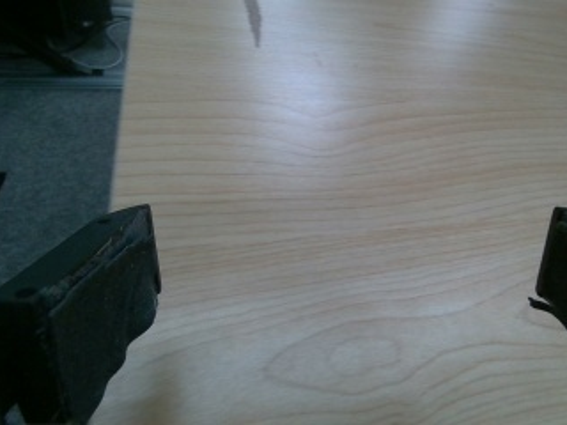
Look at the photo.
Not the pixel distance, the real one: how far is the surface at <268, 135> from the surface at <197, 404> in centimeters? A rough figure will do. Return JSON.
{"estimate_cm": 12}
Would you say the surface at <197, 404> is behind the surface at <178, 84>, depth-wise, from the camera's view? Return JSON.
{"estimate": false}
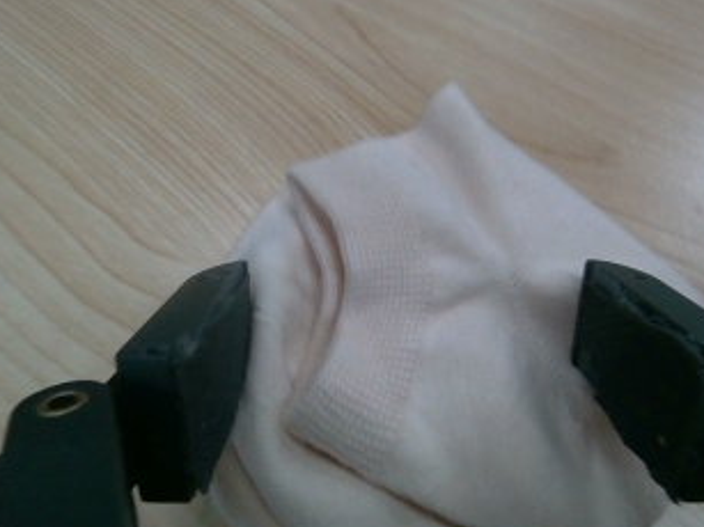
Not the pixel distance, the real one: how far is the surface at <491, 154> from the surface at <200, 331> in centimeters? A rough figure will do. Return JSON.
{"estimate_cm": 8}
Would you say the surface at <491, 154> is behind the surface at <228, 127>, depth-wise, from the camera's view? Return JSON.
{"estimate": false}
